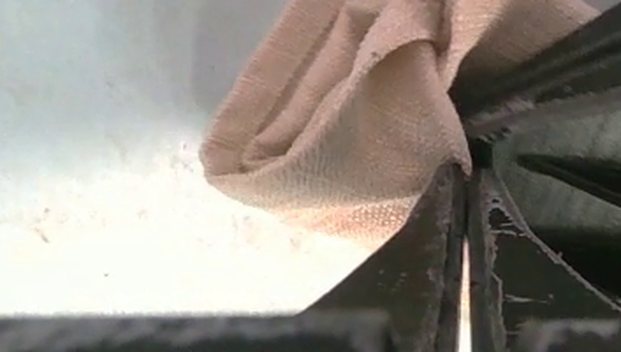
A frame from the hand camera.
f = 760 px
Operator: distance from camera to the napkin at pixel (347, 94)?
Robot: 140 mm
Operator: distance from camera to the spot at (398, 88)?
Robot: 139 mm
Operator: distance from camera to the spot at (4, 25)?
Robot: 151 mm
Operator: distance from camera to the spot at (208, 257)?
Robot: 179 mm
